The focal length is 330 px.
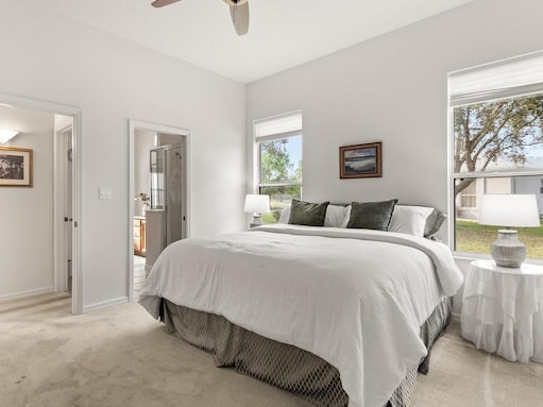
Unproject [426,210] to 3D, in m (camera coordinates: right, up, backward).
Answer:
(1.48, -0.07, -3.28)

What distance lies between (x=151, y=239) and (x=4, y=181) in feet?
6.88

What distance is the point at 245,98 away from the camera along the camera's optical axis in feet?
17.1

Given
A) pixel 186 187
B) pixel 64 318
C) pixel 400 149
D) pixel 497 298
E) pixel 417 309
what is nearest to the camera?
pixel 417 309

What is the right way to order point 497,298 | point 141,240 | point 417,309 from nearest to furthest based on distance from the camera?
point 417,309
point 497,298
point 141,240

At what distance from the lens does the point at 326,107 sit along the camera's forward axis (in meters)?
4.28

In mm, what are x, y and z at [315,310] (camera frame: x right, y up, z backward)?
(219, -553, -1716)

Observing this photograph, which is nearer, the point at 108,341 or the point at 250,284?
the point at 250,284

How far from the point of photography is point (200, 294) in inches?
92.2

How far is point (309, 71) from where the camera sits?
174 inches

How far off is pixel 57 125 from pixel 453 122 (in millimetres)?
4442

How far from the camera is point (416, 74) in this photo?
359cm

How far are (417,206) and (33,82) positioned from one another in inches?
154

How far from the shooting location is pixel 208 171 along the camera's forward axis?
461 centimetres

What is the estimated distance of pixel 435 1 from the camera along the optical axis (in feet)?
10.5

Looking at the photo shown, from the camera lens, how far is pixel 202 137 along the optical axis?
4506mm

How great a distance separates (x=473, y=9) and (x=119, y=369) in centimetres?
427

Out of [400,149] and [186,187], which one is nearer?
[400,149]

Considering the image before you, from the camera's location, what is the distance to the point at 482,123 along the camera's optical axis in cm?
333

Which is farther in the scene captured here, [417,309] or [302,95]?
[302,95]

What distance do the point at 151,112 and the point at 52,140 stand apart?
1.29 m

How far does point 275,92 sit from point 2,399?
14.4ft

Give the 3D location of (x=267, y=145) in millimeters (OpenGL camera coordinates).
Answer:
(-82, 914, -5102)
